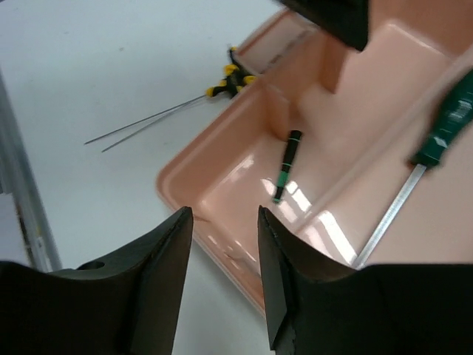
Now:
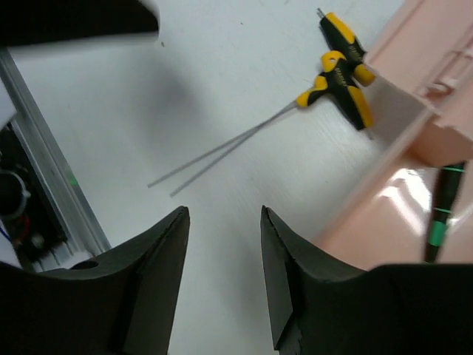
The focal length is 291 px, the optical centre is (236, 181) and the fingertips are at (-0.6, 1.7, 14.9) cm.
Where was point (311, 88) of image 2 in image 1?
[216, 85]
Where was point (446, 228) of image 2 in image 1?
[287, 175]
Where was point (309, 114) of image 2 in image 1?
[213, 104]
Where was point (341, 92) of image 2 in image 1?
[233, 90]
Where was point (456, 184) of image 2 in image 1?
[295, 148]
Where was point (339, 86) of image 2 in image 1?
[232, 85]
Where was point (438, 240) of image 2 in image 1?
[283, 183]
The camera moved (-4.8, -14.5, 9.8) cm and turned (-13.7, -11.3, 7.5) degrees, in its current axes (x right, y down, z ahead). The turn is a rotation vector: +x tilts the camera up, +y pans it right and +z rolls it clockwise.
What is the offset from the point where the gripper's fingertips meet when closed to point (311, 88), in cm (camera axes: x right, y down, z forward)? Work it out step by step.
In image 1: (216, 85)
Lens distortion: small
Without the rotation = (216, 85) rotated by (13.7, 11.3, -7.5) degrees = (256, -1)
Shift in y = -1 - 88 = -89 px
Pixels from centre = -1 - 181 = -182 px
Depth = (focal length × move down - pixels from centre × move ahead) / shift = (291 × (-14.5) - (-182) × 9.8) / (-89) = (-4219.5 - (-1783.6)) / (-89) = -2435.9 / (-89) = 27.4 cm
Right of the camera = (x - centre x) × depth / focal length = (311 - 236) × 27.4 / 291 = 7.1 cm
Down from the camera = (y - centre y) × depth / focal length = (88 - 181) × 27.4 / 291 = -8.8 cm
Offset = (right, down, depth) - fingertips = (7.1, -8.8, 27.4) - (-0.6, 1.7, 14.9) = (7.7, -10.5, 12.5) cm
Between the fingers? no
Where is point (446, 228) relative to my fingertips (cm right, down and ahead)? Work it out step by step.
In image 1: (287, 175)
Lens distortion: small
Without the rotation = (287, 175) rotated by (13.7, 11.3, -7.5) degrees = (346, 90)
Shift in y = 90 - 228 = -138 px
Pixels from centre = 90 - 181 = -91 px
Depth = (focal length × move down - pixels from centre × move ahead) / shift = (291 × (-14.5) - (-91) × 9.8) / (-138) = (-4219.5 - (-891.8)) / (-138) = -3327.7 / (-138) = 24.1 cm
Right of the camera ≈ 17.6 cm
Down from the camera ≈ 3.9 cm
Offset = (right, down, depth) - fingertips = (17.6, 3.9, 24.1) - (-0.6, 1.7, 14.9) = (18.2, 2.2, 9.2) cm
Between the fingers? no
